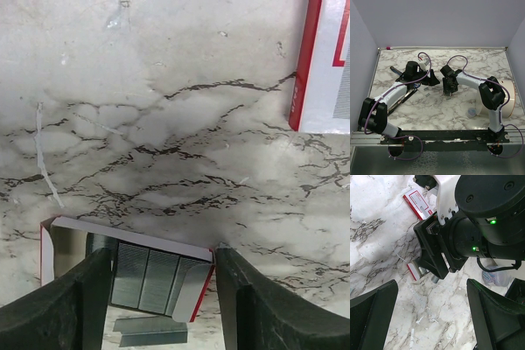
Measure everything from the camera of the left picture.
gripper lateral delta to the open white-and-red staple box tray near column 147, row 276:
Left by 0.3 in.
